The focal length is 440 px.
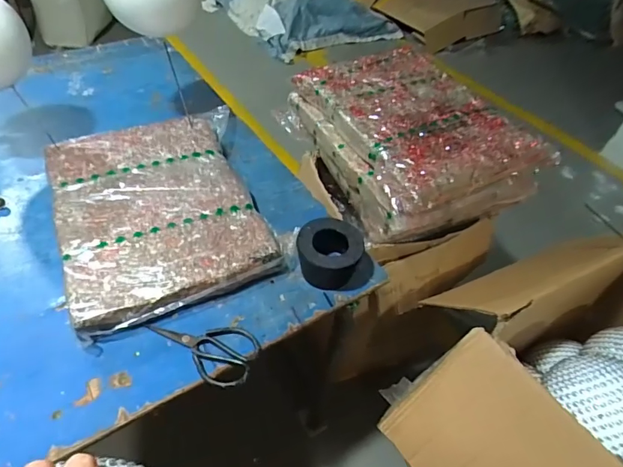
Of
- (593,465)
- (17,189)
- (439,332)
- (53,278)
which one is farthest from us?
(439,332)

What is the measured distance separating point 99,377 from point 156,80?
96.7 centimetres

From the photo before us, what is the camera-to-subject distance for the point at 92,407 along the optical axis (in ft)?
2.048

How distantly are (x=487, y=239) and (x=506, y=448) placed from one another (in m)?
0.522

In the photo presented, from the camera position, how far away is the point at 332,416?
1.298 meters

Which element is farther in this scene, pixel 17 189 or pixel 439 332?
pixel 439 332

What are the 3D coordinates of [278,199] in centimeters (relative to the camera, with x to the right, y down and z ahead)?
(-7.3, -7.5, 96.6)

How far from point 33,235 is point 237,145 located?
1.625 ft

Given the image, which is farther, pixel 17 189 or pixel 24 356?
pixel 17 189

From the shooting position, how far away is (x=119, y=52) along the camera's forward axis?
4.709ft

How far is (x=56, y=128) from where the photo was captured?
1099mm

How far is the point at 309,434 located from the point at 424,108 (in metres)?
0.983

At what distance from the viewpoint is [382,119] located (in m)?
0.986

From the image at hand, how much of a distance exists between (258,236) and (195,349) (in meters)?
0.226

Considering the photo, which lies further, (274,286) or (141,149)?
(141,149)

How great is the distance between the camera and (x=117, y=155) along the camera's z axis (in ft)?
3.104

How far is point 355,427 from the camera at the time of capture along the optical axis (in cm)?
128.6

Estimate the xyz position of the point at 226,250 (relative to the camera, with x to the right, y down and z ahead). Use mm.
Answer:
(-150, 30, 769)

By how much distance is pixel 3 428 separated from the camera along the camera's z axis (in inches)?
23.34

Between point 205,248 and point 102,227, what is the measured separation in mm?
199

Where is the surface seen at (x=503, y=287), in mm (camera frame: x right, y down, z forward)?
(451, 128, 1026)

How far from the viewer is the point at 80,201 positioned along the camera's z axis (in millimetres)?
839

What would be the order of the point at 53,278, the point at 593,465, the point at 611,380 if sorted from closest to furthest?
1. the point at 593,465
2. the point at 611,380
3. the point at 53,278
